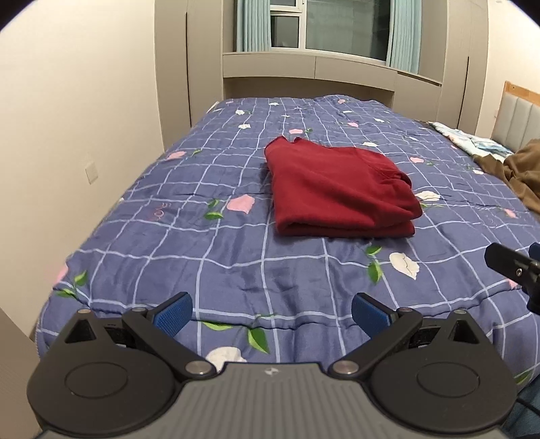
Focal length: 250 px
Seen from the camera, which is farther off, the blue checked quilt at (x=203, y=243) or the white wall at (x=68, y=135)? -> the white wall
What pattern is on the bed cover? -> White grid lines with flowers and leaves.
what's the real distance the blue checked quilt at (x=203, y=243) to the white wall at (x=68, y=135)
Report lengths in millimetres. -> 1125 millimeters
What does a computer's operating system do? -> It manages the hardware and lets other programs run.
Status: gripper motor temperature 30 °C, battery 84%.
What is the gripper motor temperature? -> 30 °C.
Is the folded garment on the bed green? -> No, it's red.
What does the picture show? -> A robot's gripper faces a bed with a blue quilt and a folded red garment on it, with a window and cabinets behind.
